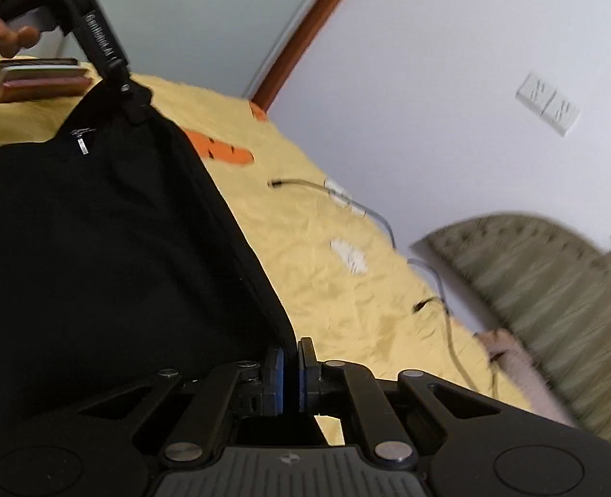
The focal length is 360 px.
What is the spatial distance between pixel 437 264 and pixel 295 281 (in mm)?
706

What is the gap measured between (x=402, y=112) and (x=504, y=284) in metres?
0.578

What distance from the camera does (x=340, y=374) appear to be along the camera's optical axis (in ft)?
0.319

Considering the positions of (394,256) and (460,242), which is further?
(460,242)

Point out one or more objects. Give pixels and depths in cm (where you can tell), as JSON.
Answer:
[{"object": "socket", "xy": [542, 101], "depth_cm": 76.6}, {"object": "pants", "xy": [76, 252]}]

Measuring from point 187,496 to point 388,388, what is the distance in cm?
6.2

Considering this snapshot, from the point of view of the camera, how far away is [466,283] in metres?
0.921

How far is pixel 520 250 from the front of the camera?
32.09 inches

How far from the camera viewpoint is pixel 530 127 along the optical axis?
799 millimetres

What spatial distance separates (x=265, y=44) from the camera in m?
1.089

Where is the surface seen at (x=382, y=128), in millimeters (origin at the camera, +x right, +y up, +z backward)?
(238, 372, -1048)

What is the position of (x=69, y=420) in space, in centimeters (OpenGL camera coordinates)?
(-4.8, -3.5, -5.6)

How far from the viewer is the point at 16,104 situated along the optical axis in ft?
1.037

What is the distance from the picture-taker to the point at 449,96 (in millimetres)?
916

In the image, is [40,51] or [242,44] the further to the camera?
[242,44]

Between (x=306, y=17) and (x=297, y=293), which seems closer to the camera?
(x=297, y=293)

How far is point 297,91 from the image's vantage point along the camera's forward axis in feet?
3.939

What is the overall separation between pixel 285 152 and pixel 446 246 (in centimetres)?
52.5
